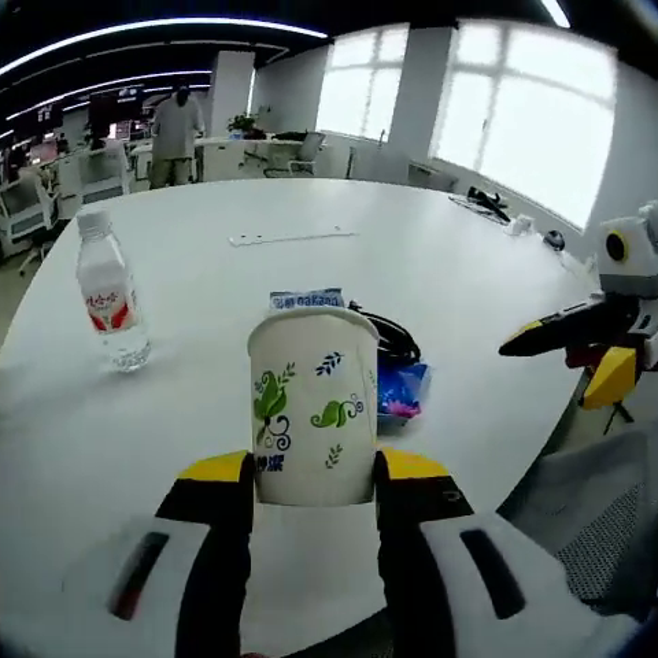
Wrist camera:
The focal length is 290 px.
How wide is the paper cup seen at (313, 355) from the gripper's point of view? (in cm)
5.2 centimetres.
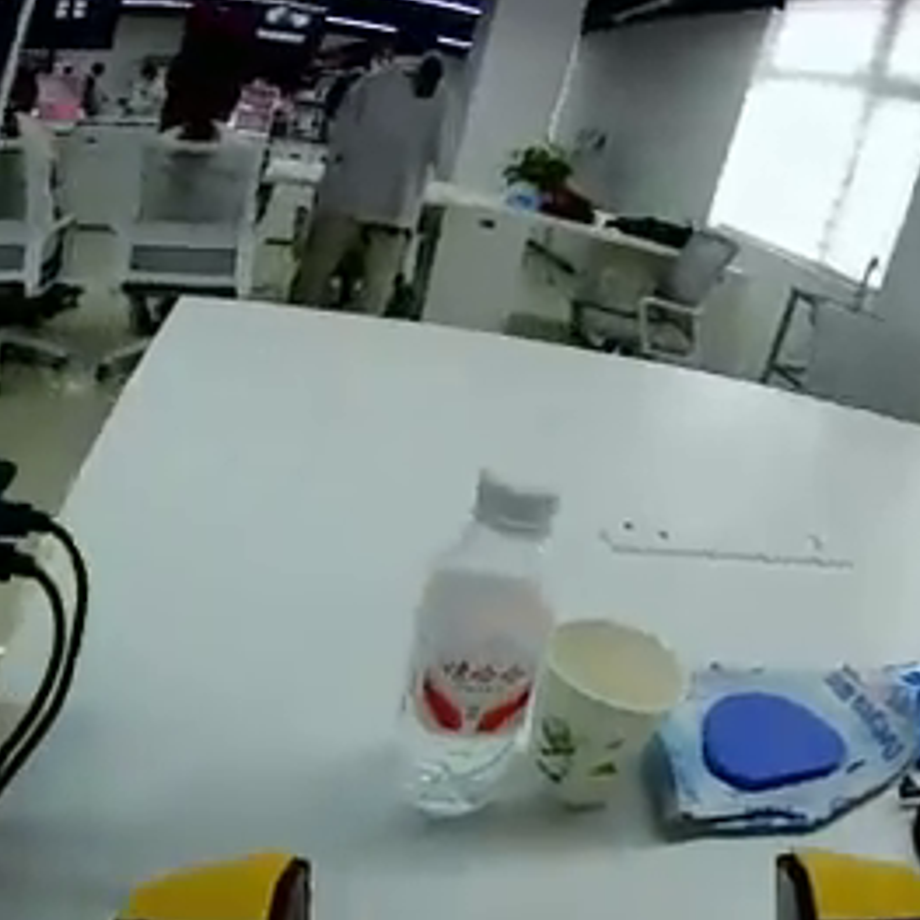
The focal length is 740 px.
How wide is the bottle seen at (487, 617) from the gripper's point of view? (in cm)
5.2 centimetres.
